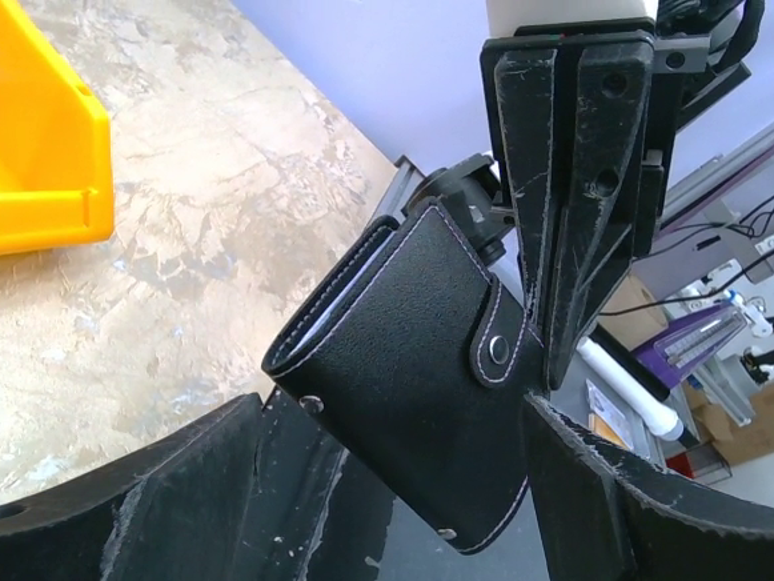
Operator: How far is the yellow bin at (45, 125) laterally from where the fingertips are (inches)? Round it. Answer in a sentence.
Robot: The left/right displacement of the yellow bin at (45, 125) relative to the tool tip is 7 in left.
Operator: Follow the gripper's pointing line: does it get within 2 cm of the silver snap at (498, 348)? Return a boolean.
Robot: False
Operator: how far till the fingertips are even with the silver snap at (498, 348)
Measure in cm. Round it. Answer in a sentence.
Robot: For the fingertips to be even with the silver snap at (498, 348), the arm must advance 3 cm.
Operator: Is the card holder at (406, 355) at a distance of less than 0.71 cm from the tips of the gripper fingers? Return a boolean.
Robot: False
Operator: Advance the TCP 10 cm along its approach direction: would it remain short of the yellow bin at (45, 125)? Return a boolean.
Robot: True
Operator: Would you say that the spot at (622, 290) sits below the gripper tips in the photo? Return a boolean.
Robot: False.
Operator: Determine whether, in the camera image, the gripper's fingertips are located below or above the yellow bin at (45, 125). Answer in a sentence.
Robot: In the camera image, the gripper's fingertips are below the yellow bin at (45, 125).
